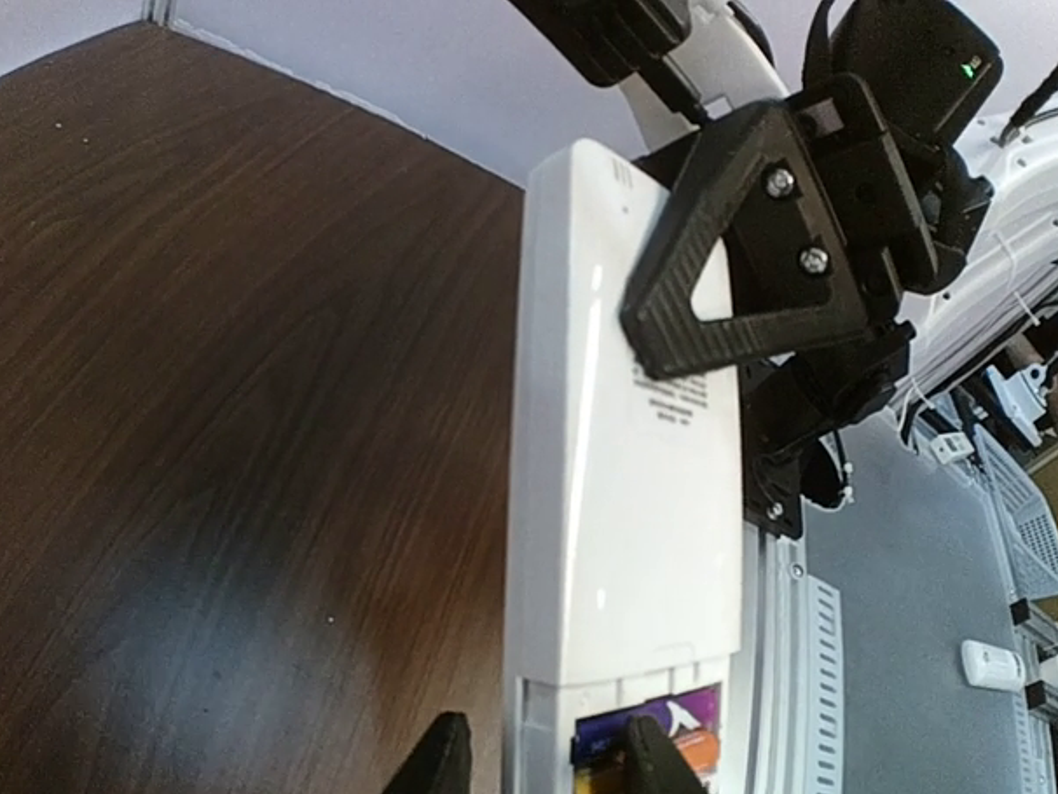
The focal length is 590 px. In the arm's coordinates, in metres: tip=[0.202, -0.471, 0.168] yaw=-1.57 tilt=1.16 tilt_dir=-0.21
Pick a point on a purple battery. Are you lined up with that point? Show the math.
Purple battery: pixel (687, 712)
Where the gripper would land if it went straight down: (546, 739)
Gap right in the image ≈ 0.028 m
Gap up in the image ≈ 0.006 m
Image right, in the arm's axes = (cos(yaw), sin(yaw)) = (cos(-1.57), sin(-1.57)) = (0.001, -1.000)
Image up, in the arm's axes = (-sin(yaw), cos(yaw)) = (1.000, 0.001)
Move = gap right × image right + gap up × image up = 0.028 × (0.001, -1.000) + 0.006 × (1.000, 0.001) = (0.006, -0.028) m
New position = tip + move = (0.202, -0.471) + (0.006, -0.028) = (0.208, -0.499) m
Length of the move = √(0.006² + (-0.028)²) = 0.029 m
Lined up (within 0.02 m)? 0.029 ≥ 0.02, so no
